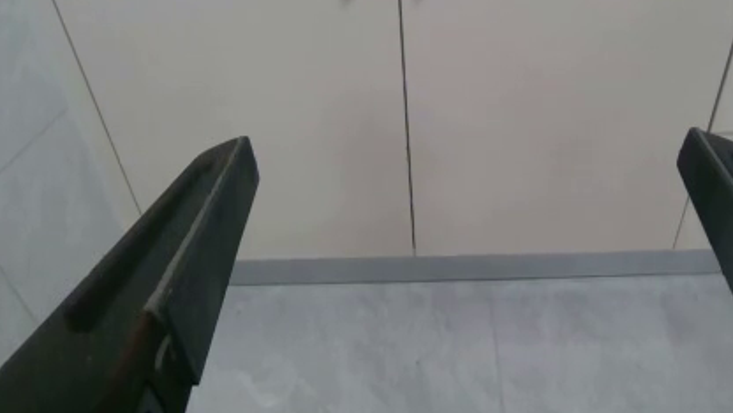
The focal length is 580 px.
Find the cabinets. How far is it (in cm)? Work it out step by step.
Location: (573, 64)
Endpoints: (406, 53), (728, 53)
Size in the image = 728 - 406 = 322 px
True size ≈ 40.2 cm
Distance = focal length · true size / size in the image = 580 · 40.2 / 322 = 72.4 cm
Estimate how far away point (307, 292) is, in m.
1.018
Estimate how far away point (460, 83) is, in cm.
73.8
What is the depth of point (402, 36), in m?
0.697
